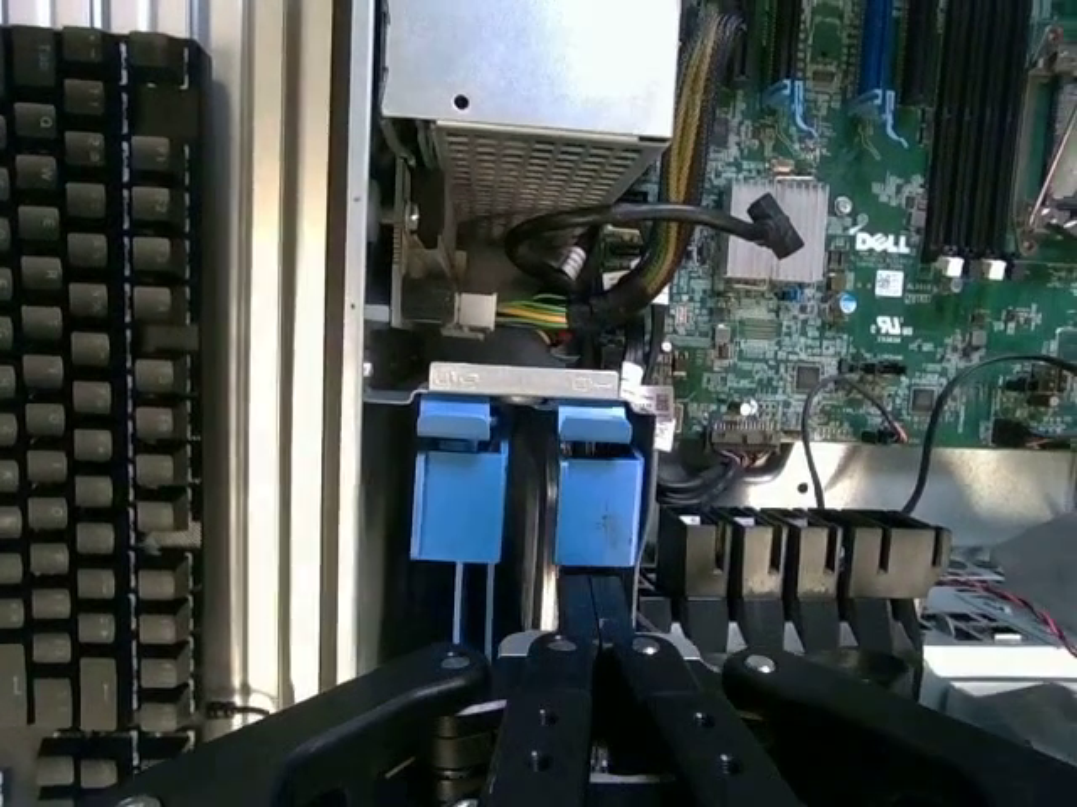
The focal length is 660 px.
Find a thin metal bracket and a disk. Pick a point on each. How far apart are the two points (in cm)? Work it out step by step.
Thin metal bracket: at (539, 382), depth ~ 15.5 cm
Disk: at (601, 505), depth ~ 15.9 cm
Offset across the image ~ 3.3 cm
Depth offset = 15.9 - 15.5 = 0.4 cm
Straight-line distance = sqrt(offset across the image**2 + depth offset**2) = sqrt(3.3**2 + 0.4**2) = 3.3 cm
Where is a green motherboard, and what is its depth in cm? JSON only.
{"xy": [875, 253], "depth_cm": 30.4}
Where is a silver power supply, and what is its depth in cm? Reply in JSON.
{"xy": [520, 84], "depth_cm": 13.8}
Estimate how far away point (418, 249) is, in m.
0.18
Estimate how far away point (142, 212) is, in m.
0.26
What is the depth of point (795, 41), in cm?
28.4
